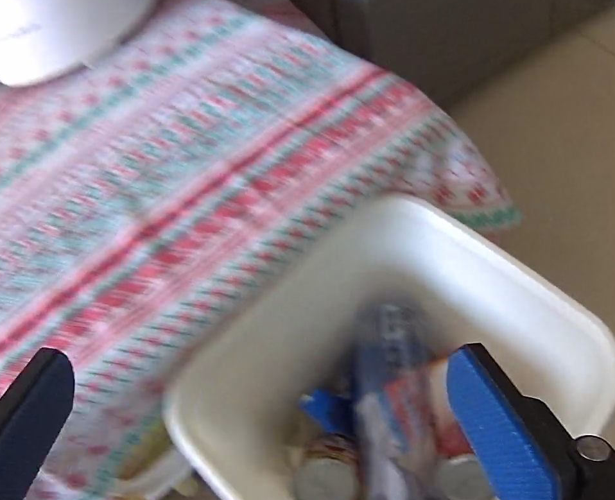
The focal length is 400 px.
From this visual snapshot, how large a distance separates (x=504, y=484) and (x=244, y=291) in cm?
18.9

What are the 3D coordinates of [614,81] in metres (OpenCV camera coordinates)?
(0.569, -0.284, 0.649)

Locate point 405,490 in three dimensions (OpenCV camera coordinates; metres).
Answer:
(0.082, 0.194, 0.325)

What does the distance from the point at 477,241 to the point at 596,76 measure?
2.048ft

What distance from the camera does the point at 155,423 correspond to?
28.2 cm

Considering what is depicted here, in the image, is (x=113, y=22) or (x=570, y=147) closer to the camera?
(x=113, y=22)

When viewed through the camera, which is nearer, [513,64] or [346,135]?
[346,135]

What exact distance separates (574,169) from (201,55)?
52.3cm

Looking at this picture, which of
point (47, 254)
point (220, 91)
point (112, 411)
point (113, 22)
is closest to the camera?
point (112, 411)

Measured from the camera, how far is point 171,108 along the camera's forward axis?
338mm

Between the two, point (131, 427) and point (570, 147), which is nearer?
point (131, 427)

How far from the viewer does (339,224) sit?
28.3 cm

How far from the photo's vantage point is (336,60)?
33.3cm

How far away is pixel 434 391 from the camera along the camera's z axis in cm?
37.3

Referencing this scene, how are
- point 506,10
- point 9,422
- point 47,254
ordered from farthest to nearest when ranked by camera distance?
point 506,10 > point 47,254 > point 9,422

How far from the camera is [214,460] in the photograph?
0.246m

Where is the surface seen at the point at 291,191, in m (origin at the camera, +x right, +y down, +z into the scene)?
(-0.009, -0.035, 0.272)

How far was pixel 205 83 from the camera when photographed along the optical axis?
13.67 inches

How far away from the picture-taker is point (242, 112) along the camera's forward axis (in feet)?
1.046

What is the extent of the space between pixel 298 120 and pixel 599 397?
26.7cm

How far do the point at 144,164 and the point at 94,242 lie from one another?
2.74 inches

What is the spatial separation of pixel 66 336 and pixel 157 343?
63 mm

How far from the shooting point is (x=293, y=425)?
0.434m
